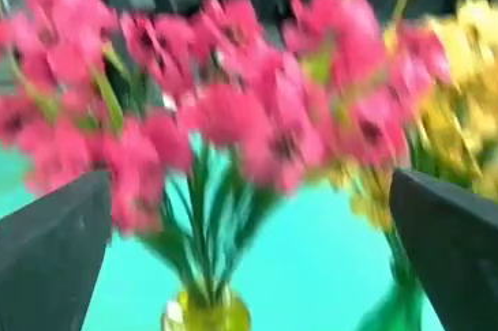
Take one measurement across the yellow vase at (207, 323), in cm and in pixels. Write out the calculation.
Physical size ≈ 7.1 cm
Edges: (161, 323), (250, 323)
Size in the image = 250 − 161 = 89 px
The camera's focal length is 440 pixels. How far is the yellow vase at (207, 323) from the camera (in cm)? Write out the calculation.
Distance from the camera = focal length × physical size ÷ size in the image = 440 × 7.1 ÷ 89 = 35.1 cm
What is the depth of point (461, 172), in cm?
24.5
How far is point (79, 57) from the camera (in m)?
0.204
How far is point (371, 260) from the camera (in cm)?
51.4
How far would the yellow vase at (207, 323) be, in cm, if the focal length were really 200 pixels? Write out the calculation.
Distance from the camera = focal length × physical size ÷ size in the image = 200 × 7.1 ÷ 89 = 16.0 cm
